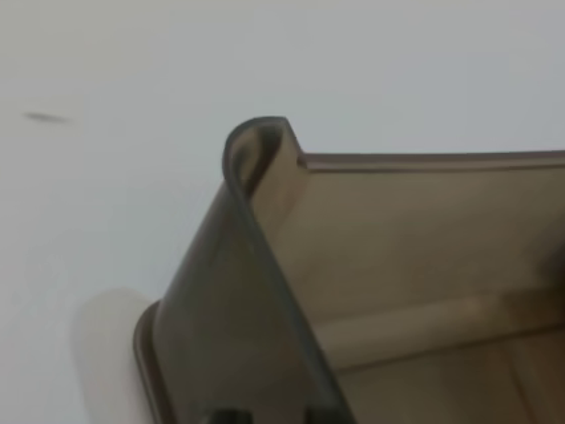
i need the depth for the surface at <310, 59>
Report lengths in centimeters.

34.6

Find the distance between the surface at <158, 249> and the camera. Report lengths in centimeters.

26.0

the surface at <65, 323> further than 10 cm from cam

yes

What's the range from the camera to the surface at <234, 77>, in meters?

0.321

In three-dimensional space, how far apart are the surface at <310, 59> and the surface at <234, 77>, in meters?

0.041

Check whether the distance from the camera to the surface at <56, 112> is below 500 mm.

yes

